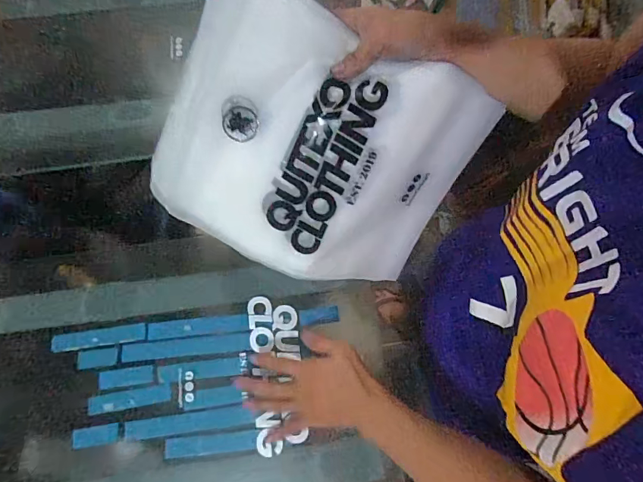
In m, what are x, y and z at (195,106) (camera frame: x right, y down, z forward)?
(-0.131, -0.142, 0.417)

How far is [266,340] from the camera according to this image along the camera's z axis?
569 mm

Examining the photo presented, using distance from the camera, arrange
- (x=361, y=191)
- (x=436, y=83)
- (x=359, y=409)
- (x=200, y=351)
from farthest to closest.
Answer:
(x=200, y=351), (x=359, y=409), (x=361, y=191), (x=436, y=83)

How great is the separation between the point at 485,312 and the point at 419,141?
0.190 m

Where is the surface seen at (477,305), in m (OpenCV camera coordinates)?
(0.167, 0.067, 0.429)

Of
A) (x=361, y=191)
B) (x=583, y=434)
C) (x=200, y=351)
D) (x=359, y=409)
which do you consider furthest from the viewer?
(x=200, y=351)

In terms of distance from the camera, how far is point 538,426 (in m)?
0.278

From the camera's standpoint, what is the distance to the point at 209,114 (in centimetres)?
41.6

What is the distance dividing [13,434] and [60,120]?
454 millimetres

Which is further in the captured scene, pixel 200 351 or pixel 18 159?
pixel 18 159

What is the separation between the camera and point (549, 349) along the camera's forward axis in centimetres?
29.2

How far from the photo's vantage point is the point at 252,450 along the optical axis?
54.2 cm

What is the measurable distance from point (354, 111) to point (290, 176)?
0.092 metres

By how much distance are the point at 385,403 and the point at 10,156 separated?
673 millimetres

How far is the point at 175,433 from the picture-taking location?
1.810ft

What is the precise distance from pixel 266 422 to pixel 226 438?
0.056 metres

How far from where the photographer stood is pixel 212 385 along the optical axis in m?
0.561

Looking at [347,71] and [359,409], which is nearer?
[347,71]

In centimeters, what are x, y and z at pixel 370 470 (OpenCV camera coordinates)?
(6.4, 29.0, 53.6)

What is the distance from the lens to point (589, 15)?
791mm

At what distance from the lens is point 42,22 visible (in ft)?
2.333

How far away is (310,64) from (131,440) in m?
0.518

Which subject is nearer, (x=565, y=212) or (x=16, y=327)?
(x=565, y=212)
